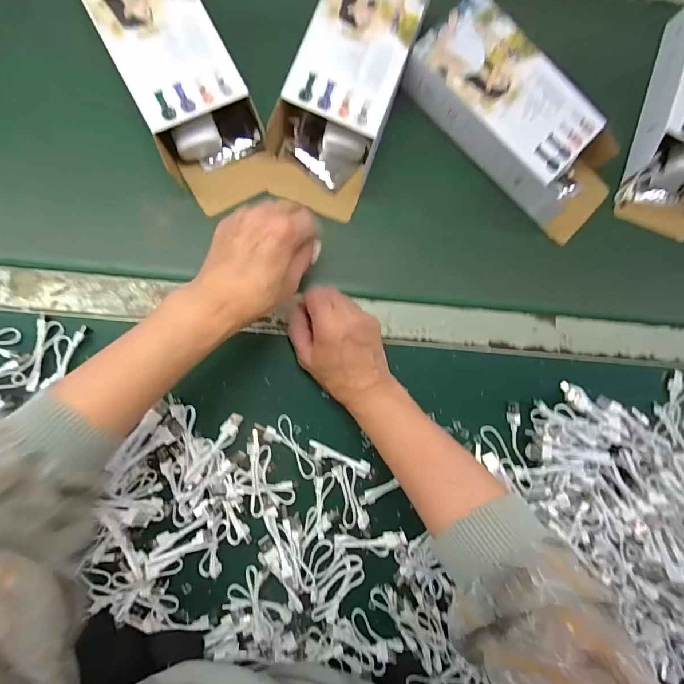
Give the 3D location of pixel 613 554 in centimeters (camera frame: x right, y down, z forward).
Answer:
(24.3, 19.4, 34.4)

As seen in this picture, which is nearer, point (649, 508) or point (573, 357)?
point (649, 508)

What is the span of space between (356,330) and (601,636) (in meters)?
0.251

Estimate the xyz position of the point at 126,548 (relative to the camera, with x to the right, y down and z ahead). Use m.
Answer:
(-0.194, 0.186, 0.321)

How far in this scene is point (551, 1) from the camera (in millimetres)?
497

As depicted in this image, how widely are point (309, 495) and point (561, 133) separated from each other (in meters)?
0.441

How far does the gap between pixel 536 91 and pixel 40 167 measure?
0.563 metres

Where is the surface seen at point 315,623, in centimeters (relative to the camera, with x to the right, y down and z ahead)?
(-2.6, 27.1, 34.8)

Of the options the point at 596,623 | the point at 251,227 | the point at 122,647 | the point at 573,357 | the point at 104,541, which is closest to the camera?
the point at 596,623

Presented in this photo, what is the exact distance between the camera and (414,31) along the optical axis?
0.392 metres

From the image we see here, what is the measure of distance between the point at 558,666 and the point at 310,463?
228 millimetres

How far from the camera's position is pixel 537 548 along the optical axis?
0.227 m

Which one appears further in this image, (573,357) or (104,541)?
(573,357)

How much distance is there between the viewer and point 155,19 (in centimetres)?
35.8

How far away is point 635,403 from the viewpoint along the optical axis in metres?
0.423

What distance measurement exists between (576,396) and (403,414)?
0.674 ft

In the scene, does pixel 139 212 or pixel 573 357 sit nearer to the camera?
pixel 573 357

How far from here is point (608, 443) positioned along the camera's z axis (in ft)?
1.279

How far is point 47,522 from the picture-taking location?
0.728 feet

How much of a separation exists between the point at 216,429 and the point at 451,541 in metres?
0.227

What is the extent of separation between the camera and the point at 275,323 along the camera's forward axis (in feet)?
1.273

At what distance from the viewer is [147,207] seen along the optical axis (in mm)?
557

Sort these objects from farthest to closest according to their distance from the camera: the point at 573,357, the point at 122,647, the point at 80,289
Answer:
the point at 122,647, the point at 573,357, the point at 80,289
